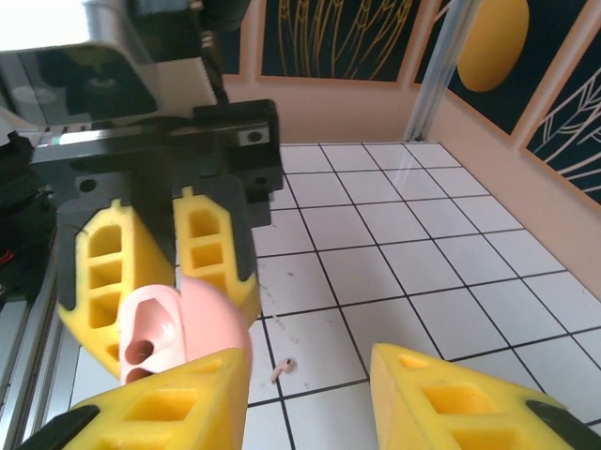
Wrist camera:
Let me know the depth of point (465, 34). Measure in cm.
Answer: 76.0 centimeters
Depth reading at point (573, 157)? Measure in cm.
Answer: 57.3 centimeters
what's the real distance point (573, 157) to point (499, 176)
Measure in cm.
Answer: 14.6 centimeters
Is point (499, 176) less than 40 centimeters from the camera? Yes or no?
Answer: no
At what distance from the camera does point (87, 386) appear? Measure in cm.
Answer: 36.3 centimeters
